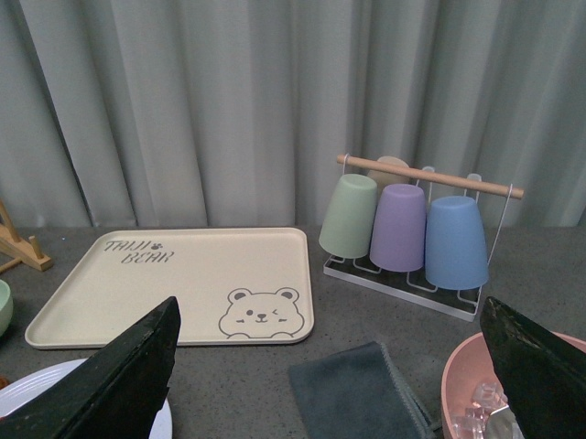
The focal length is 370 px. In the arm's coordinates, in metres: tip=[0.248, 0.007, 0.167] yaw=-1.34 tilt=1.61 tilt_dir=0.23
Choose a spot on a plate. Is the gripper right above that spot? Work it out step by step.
Plate: at (15, 395)
Going straight down, the gripper lands: below the picture
Gap right in the picture ≈ -0.305 m
Gap up in the picture ≈ 0.171 m
Picture right, in the arm's axes = (cos(yaw), sin(yaw)) = (cos(-1.34), sin(-1.34)) = (0.229, -0.973)
Picture up, in the arm's axes = (-sin(yaw), cos(yaw)) = (0.973, 0.229)
Move = gap right × picture right + gap up × picture up = -0.305 × (0.229, -0.973) + 0.171 × (0.973, 0.229) = (0.097, 0.336) m
New position = tip + move = (0.248, 0.007) + (0.097, 0.336) = (0.345, 0.343) m
Length of the move = √(0.097² + 0.336²) = 0.350 m
Lined up (within 0.02 m)? 0.350 ≥ 0.02, so no
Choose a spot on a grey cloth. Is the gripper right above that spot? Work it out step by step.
Grey cloth: at (352, 395)
Going straight down, the gripper lands: below the picture
Gap right in the picture ≈ 0.048 m
Gap up in the picture ≈ 0.183 m
Picture right, in the arm's axes = (cos(yaw), sin(yaw)) = (cos(-1.34), sin(-1.34)) = (0.229, -0.973)
Picture up, in the arm's axes = (-sin(yaw), cos(yaw)) = (0.973, 0.229)
Move = gap right × picture right + gap up × picture up = 0.048 × (0.229, -0.973) + 0.183 × (0.973, 0.229) = (0.189, -0.005) m
New position = tip + move = (0.248, 0.007) + (0.189, -0.005) = (0.437, 0.002) m
Length of the move = √(0.189² + (-0.005)²) = 0.189 m
Lined up (within 0.02 m)? 0.189 ≥ 0.02, so no
